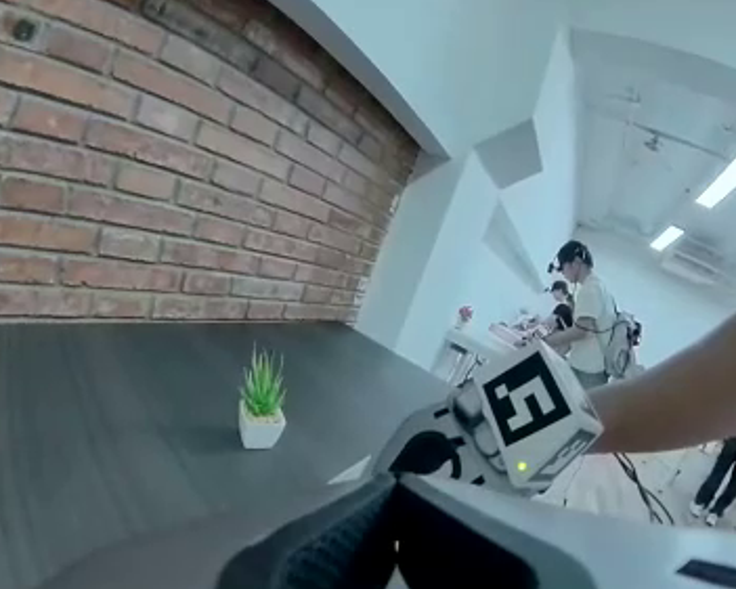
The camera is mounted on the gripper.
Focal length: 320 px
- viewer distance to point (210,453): 33.2 centimetres
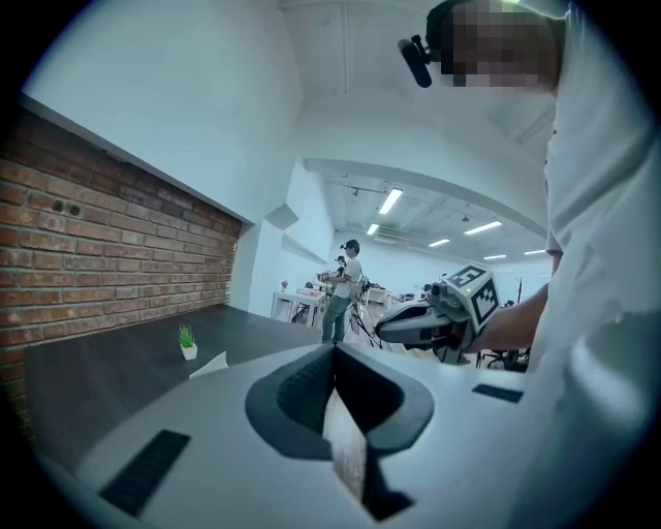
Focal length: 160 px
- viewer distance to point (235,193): 85.0 centimetres
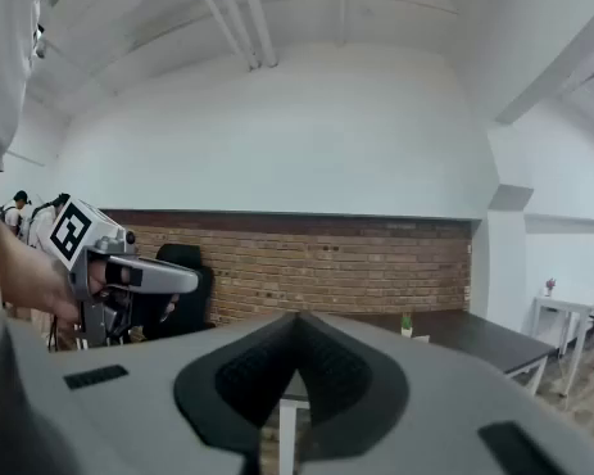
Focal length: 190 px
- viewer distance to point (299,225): 137.3 centimetres
